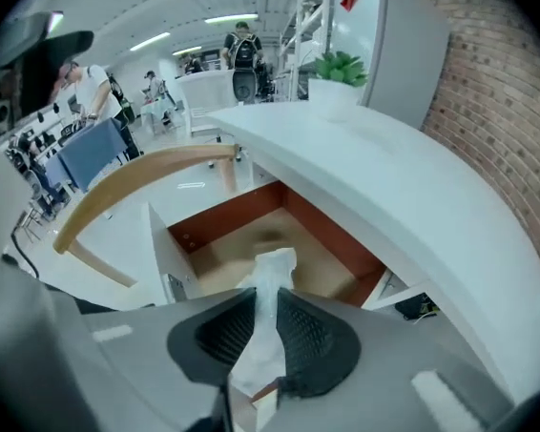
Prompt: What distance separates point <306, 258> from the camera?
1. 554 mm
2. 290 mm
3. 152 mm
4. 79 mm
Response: 2.

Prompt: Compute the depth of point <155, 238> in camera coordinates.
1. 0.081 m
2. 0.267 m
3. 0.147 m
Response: 3.

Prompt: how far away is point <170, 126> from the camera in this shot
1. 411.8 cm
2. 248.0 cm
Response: 2.

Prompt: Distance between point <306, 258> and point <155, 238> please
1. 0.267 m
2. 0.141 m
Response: 1.

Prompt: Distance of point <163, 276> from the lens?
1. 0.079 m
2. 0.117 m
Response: 2.

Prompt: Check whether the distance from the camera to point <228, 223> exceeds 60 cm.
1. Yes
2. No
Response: 2.

